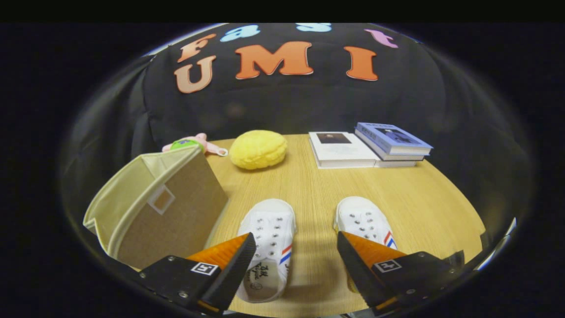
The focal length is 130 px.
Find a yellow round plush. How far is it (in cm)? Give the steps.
Location: (259, 147)
Edges: (229, 149), (286, 149)
Size in pixels = 286 - 229 = 57 px
Actual size ≈ 13.4 cm
Distance from the camera = focal length · actual size / size in pixels = 130 · 13.4 / 57 = 30.6 cm
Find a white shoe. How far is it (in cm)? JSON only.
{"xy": [360, 220], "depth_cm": 15.5}
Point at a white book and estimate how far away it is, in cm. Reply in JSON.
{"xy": [340, 151], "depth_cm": 34.1}
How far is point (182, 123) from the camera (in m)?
0.515
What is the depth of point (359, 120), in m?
0.552
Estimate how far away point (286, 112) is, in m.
0.537
